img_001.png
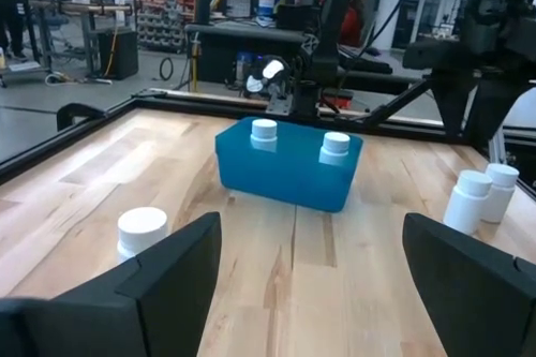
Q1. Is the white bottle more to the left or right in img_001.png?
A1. right

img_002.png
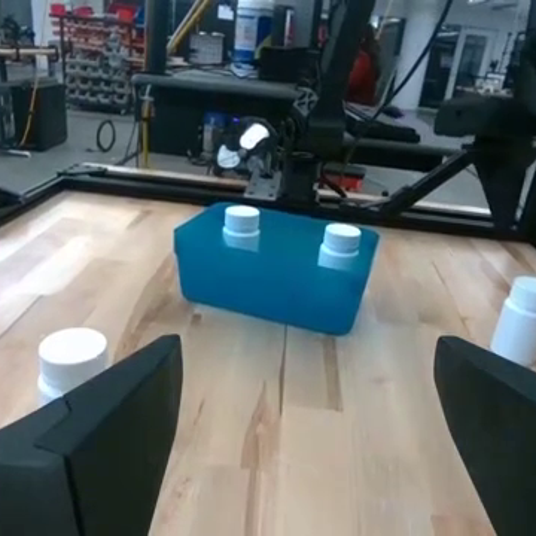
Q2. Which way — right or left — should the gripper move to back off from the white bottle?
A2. left

